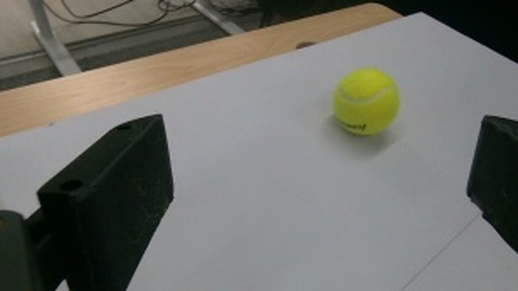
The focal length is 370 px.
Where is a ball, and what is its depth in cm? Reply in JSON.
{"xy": [367, 100], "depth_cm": 33.7}
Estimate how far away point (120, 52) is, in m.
1.604
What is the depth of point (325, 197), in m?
0.314
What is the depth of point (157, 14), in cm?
190.0
